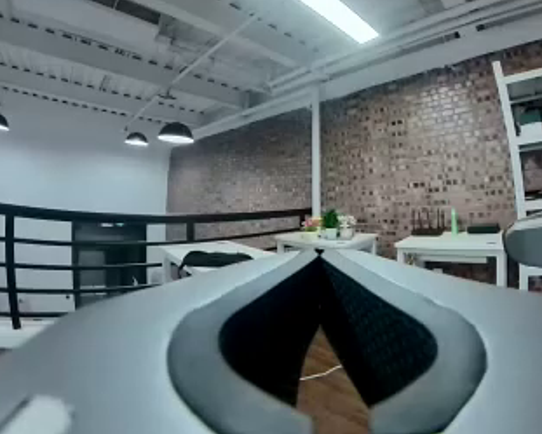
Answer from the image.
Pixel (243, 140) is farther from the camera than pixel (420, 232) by 8.1 ft.
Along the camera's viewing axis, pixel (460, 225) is 6.9 ft out.
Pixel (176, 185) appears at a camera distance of 23.3 ft.
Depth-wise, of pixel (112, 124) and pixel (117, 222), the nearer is pixel (117, 222).
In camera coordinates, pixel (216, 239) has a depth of 8.4 ft.
